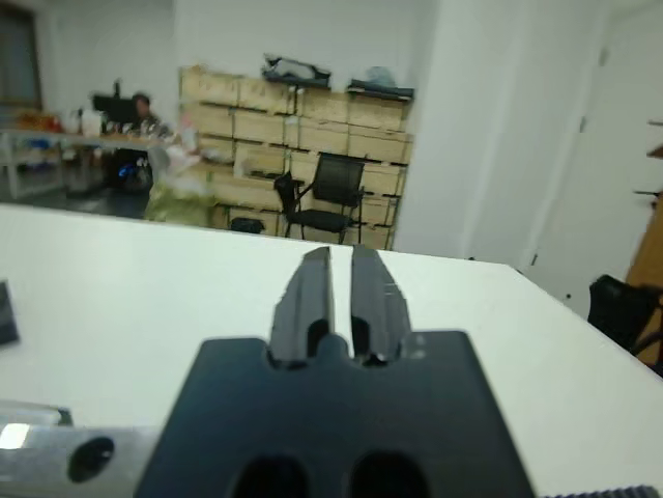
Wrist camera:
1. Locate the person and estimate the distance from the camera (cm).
[142, 107], 326 cm
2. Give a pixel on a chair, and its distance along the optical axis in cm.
[329, 198], 249 cm
